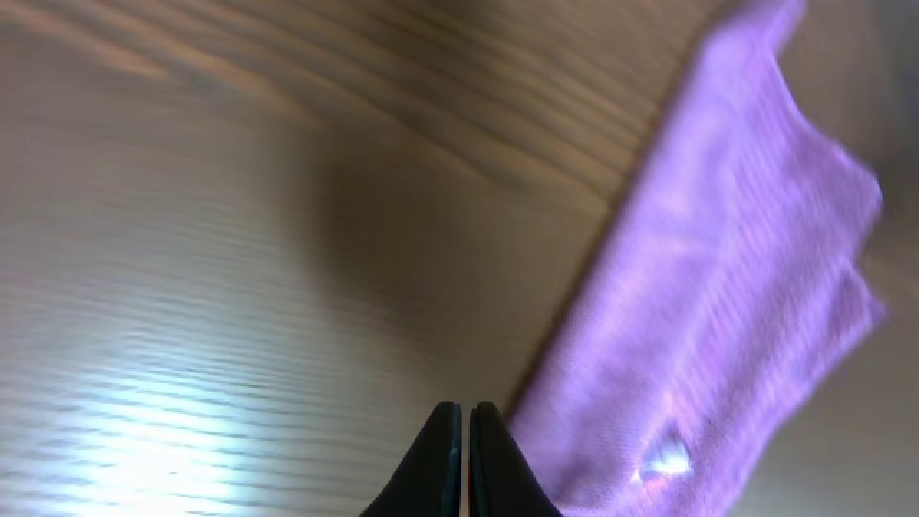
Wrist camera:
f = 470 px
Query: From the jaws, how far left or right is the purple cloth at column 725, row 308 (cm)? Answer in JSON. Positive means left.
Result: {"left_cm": -16.1}
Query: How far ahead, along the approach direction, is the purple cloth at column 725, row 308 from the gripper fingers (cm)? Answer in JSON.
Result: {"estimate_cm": 17.2}
